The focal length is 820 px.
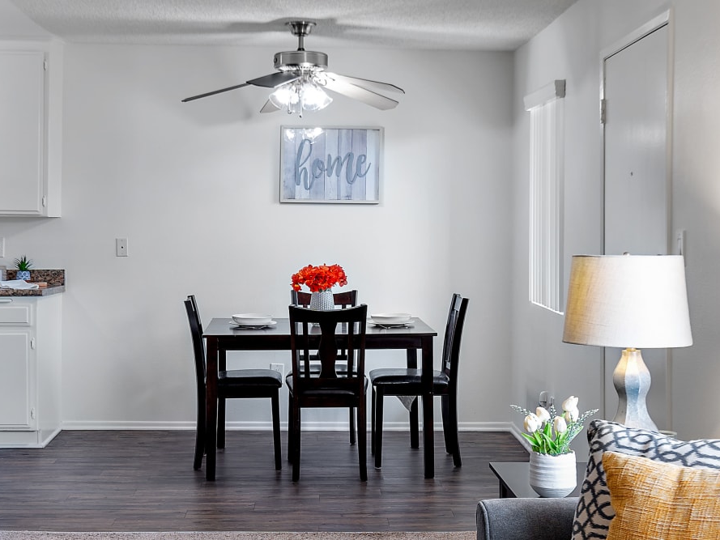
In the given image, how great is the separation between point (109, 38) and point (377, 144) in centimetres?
171

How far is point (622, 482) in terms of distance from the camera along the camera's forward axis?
61.5 inches

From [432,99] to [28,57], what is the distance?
2410mm

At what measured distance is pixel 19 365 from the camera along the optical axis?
4.43m

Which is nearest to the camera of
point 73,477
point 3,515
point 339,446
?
point 3,515

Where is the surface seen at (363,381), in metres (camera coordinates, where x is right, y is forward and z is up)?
(0.01, 3.90, -0.53)

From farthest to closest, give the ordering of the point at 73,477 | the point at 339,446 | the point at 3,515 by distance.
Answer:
the point at 339,446 → the point at 73,477 → the point at 3,515

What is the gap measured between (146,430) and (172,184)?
4.97ft

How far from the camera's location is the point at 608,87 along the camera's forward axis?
3502mm

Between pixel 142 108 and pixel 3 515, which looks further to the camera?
pixel 142 108

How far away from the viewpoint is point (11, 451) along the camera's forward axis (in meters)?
4.37

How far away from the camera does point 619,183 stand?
337cm

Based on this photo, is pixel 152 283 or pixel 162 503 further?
pixel 152 283

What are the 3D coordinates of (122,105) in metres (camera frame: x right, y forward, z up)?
(-1.44, 4.90, 1.00)

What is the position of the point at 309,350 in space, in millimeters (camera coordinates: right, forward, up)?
(-272, 4391, -433)

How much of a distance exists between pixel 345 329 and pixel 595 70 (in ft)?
5.58

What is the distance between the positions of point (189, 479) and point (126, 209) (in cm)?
183

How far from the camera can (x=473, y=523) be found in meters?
3.32

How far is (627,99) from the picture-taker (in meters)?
3.29

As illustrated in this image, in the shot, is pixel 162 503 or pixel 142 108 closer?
pixel 162 503

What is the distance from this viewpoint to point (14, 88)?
4.63 metres

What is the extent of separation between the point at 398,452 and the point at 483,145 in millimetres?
1956

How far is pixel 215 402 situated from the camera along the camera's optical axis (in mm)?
3931
